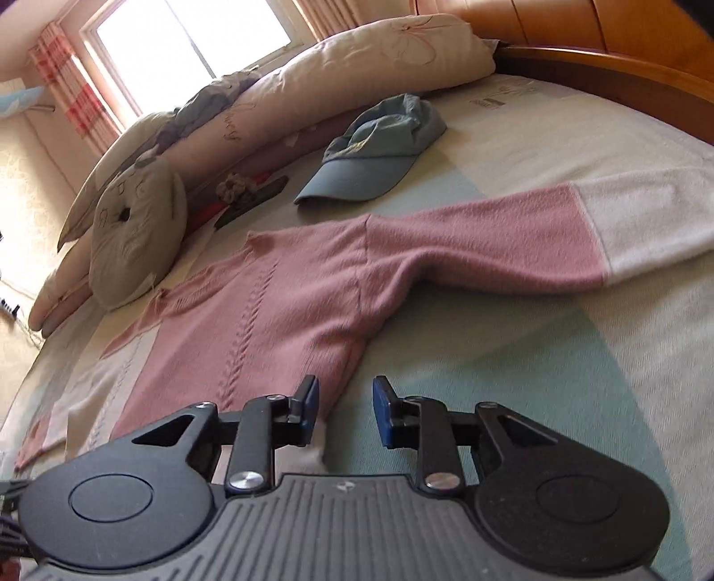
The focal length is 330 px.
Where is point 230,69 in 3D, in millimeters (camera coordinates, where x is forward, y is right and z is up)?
(1895, -851, 1753)

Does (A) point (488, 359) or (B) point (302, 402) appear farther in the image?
(A) point (488, 359)

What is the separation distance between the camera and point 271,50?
1829 mm

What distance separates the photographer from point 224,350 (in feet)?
0.909

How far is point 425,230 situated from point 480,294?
90mm

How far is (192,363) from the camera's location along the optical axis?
287 mm

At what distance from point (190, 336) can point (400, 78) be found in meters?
0.597

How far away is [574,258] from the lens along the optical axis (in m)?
0.169

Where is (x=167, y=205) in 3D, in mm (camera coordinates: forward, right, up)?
(568, -350, 200)

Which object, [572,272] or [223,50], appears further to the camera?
[223,50]

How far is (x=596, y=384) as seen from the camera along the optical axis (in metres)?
0.122

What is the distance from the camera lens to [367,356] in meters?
0.207

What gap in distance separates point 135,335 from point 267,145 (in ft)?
1.572

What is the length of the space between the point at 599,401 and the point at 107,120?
9.639ft

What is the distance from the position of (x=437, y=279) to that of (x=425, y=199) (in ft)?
0.470

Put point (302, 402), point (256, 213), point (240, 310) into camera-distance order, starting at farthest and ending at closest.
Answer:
1. point (256, 213)
2. point (240, 310)
3. point (302, 402)

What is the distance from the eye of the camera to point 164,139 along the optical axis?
66.3 centimetres

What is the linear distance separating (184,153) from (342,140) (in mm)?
396

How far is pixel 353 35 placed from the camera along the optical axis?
574mm

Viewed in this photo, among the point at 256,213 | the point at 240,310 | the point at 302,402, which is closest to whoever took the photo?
the point at 302,402

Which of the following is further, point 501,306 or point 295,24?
point 295,24

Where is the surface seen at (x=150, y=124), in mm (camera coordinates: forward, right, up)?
(662, -506, 474)

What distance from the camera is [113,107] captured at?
1.805 m
